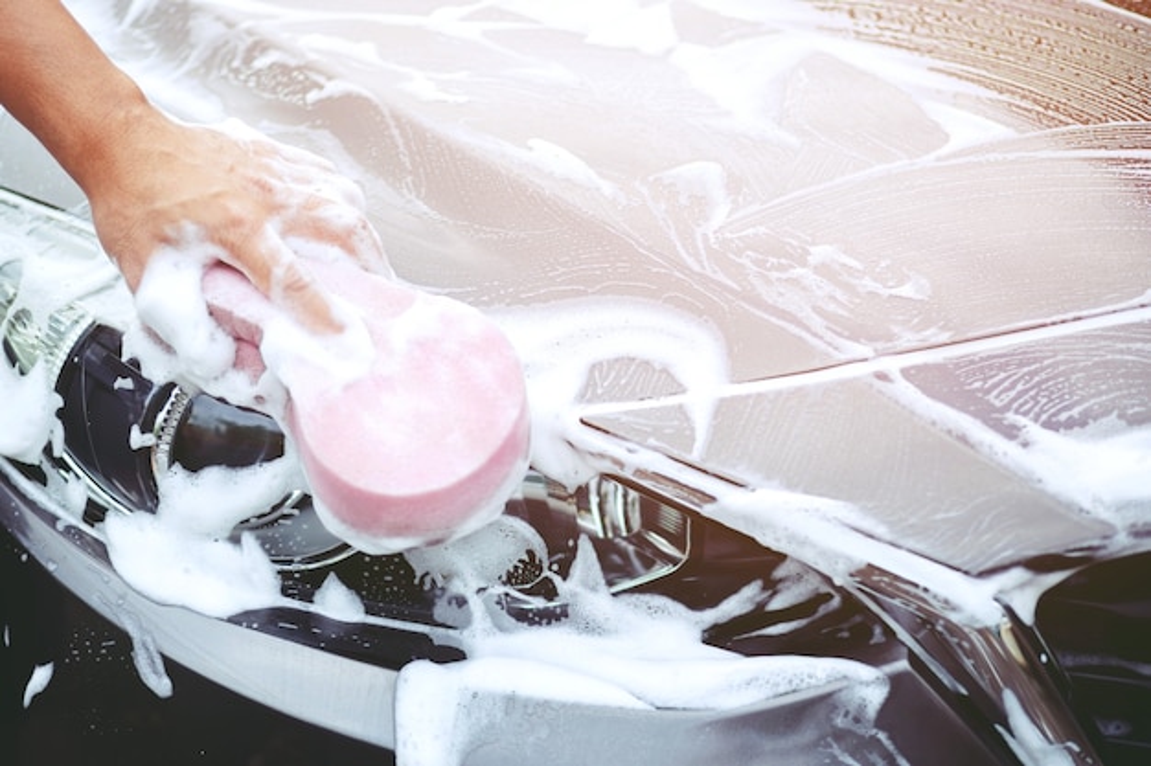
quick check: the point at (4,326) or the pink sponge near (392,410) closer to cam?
the pink sponge near (392,410)
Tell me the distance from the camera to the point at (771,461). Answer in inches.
31.8 in
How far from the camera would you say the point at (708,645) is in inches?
32.3 in
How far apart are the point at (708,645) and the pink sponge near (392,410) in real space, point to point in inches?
7.6 in
